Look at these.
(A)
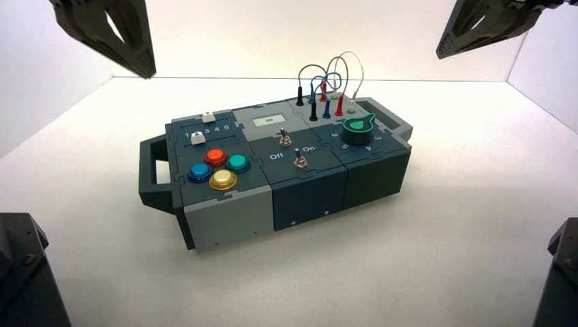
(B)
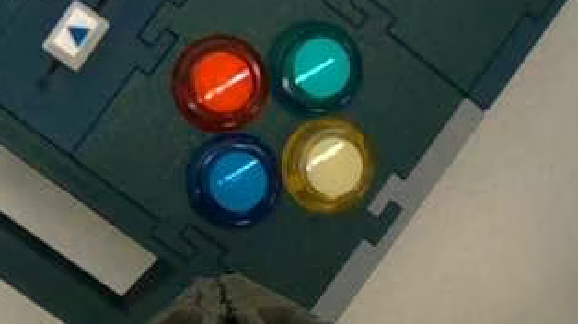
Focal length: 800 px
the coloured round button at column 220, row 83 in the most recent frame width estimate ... 3 centimeters.
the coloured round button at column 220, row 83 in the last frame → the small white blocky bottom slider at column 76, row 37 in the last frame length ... 5 centimeters.
